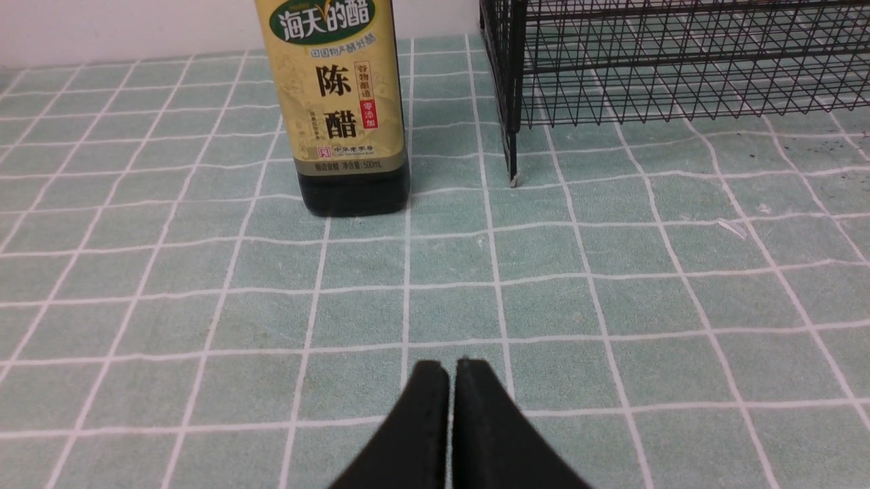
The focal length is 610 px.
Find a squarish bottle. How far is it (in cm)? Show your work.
Pixel: (327, 36)
Edge pixels: (281, 110), (400, 98)
Size in the image = sqrt((400 - 281)^2 + (110 - 98)^2) = 120 px
Physical size ≈ 6.2 cm
Depth = focal length * physical size / size in the image = 610 * 6.2 / 120 = 31.5 cm
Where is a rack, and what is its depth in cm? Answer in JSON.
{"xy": [599, 62], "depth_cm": 50.0}
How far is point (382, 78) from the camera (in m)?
0.311
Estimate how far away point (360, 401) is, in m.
0.272
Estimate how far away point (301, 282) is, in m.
0.328
